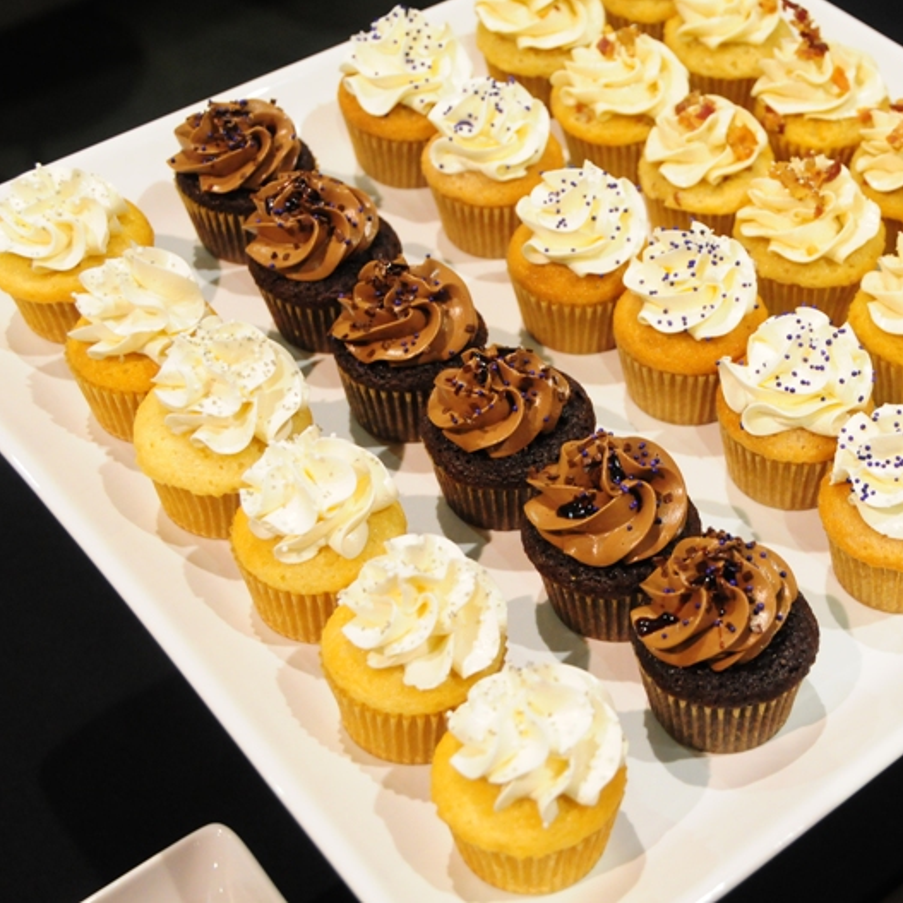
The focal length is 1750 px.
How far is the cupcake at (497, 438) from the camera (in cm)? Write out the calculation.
Edges: (564, 373), (455, 514)
Physical size: about 5.4 cm
Apparent size = sqrt((564 - 455)^2 + (514 - 373)^2) = 178 px
Distance from the camera = focal length * physical size / apparent size = 1750 * 5.4 / 178 = 53.1 cm
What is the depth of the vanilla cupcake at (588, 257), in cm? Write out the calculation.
Edges: (585, 162), (585, 354)
Physical size: about 6.4 cm
Apparent size = 354 - 162 = 192 px
Distance from the camera = focal length * physical size / apparent size = 1750 * 6.4 / 192 = 58.3 cm
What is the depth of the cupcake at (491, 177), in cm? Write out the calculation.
Edges: (490, 77), (490, 258)
Physical size: about 6.0 cm
Apparent size = 258 - 77 = 181 px
Distance from the camera = focal length * physical size / apparent size = 1750 * 6.0 / 181 = 58.0 cm
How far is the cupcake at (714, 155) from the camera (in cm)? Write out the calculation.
Edges: (716, 95), (716, 233)
Physical size: about 4.8 cm
Apparent size = 233 - 95 = 138 px
Distance from the camera = focal length * physical size / apparent size = 1750 * 4.8 / 138 = 60.9 cm
